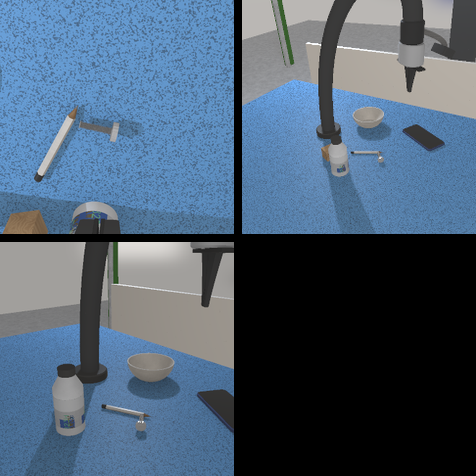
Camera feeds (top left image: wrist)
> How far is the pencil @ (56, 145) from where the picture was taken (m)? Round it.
The camera is 0.36 meters from the pencil @ (56, 145).
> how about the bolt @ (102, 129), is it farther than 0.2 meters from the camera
yes
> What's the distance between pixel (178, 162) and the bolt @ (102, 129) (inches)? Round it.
Roughly 4 inches in a straight line.
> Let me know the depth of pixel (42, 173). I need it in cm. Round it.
Maybe 38 centimeters.
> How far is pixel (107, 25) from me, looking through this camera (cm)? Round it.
Its depth is about 31 centimeters.
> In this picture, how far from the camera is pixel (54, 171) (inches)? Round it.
Depth: 15 inches.
